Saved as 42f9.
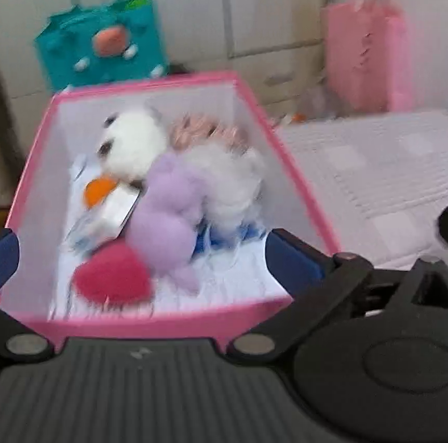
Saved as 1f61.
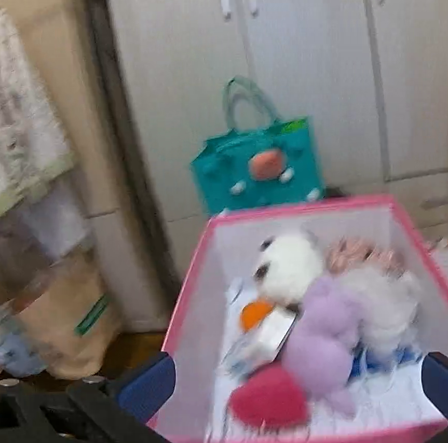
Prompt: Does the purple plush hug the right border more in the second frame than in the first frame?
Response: Yes

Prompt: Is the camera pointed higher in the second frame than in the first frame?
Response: Yes

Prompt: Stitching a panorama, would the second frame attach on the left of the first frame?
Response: Yes

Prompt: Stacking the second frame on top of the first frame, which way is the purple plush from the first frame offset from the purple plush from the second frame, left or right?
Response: Left

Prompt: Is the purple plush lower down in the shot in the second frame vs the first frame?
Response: Yes

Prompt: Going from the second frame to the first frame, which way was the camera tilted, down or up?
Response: Down

